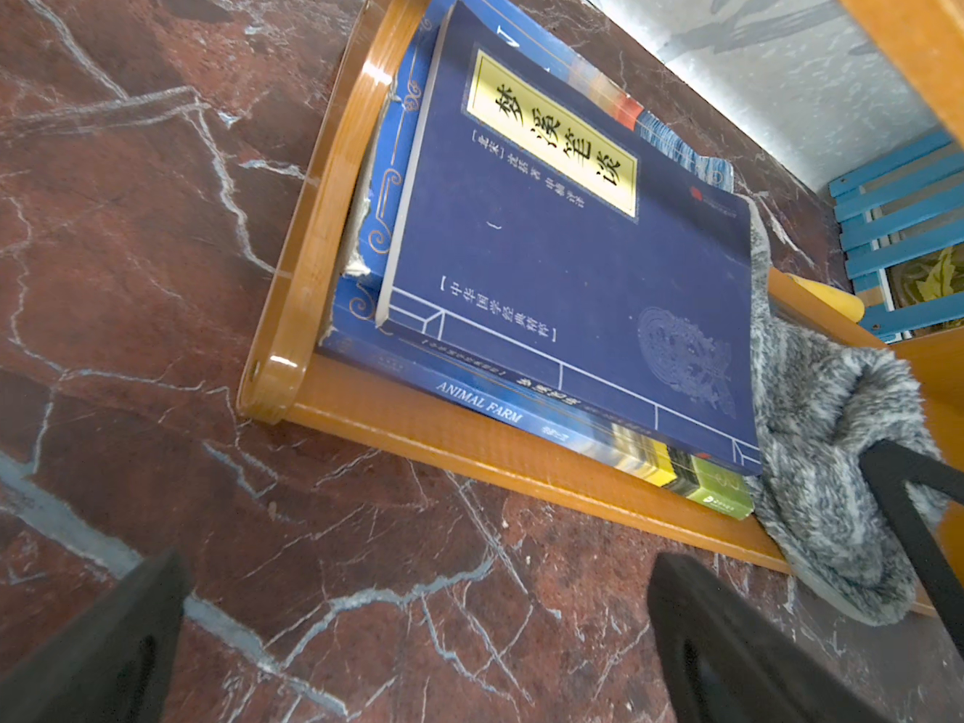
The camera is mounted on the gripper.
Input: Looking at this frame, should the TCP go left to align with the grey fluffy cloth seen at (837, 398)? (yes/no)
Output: no
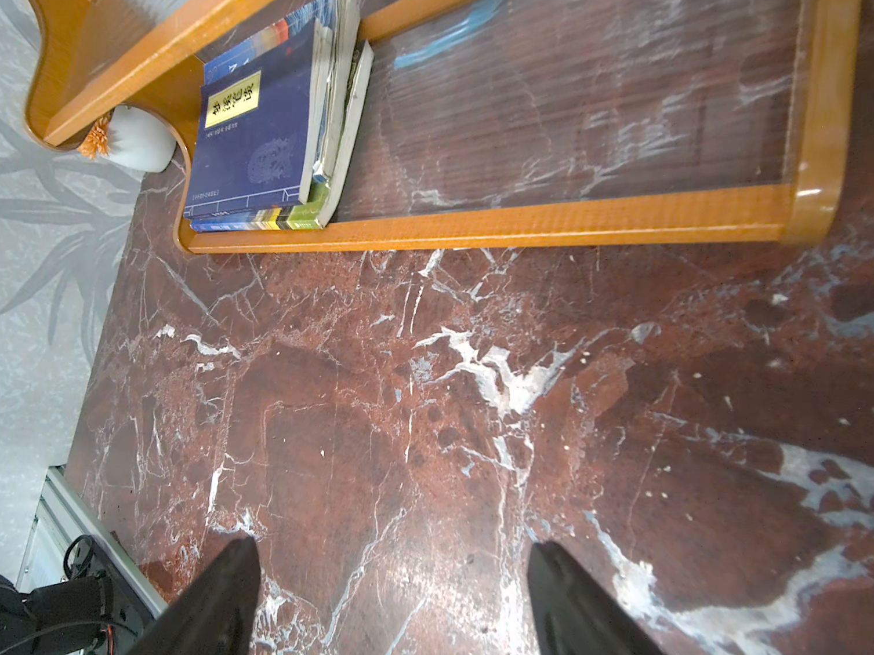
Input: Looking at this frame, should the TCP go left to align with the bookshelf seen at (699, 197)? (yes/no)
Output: no
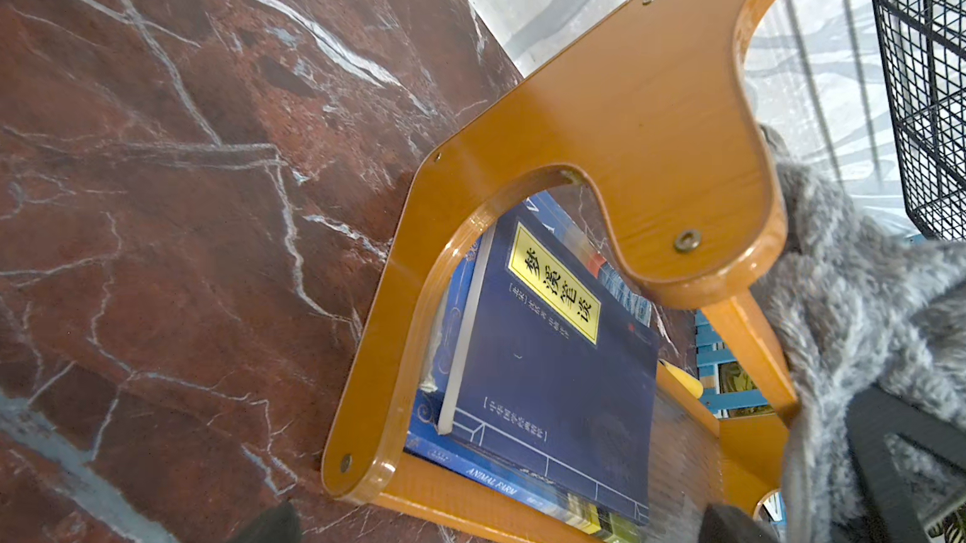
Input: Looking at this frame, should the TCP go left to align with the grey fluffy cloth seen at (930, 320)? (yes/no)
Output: no
